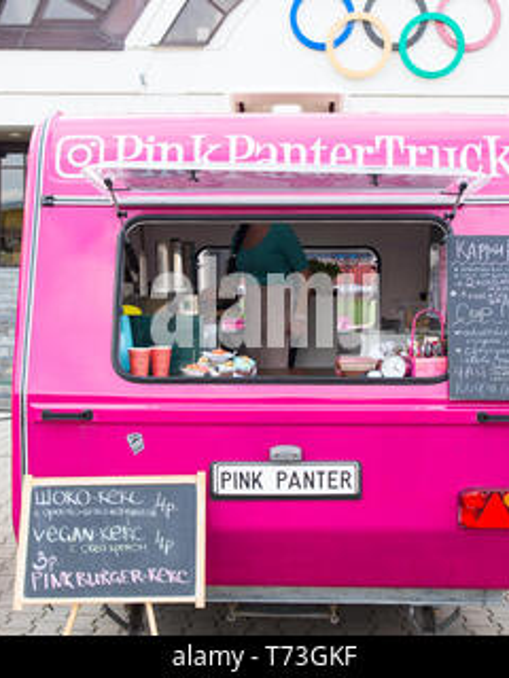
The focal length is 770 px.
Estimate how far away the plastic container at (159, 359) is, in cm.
350.2
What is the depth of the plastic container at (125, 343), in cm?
340.4
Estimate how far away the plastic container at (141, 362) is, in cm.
341.4
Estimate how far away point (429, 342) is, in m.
3.34
